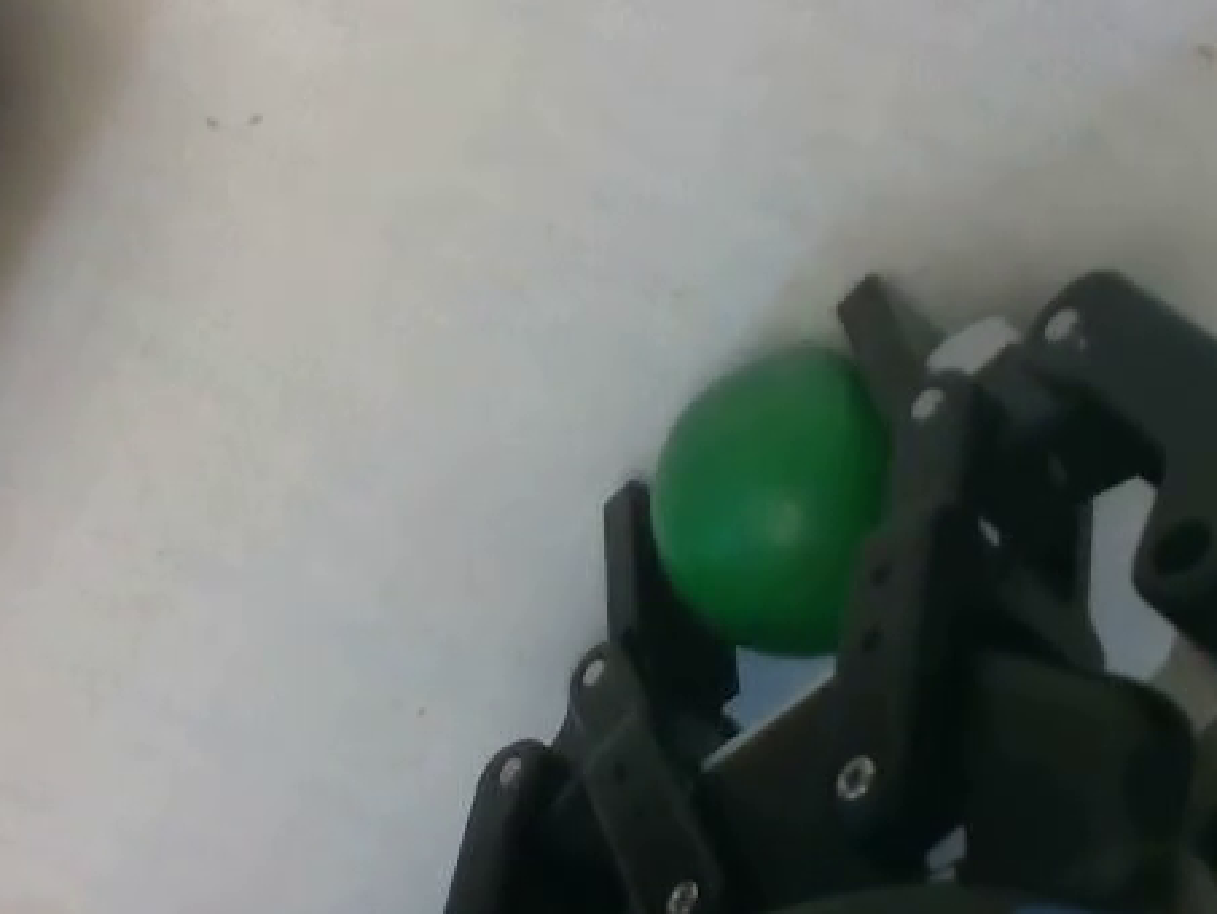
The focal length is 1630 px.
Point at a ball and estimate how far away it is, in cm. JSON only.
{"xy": [775, 501], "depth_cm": 23.4}
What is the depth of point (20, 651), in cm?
31.1
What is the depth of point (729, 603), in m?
0.249
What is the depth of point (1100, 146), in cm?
22.7
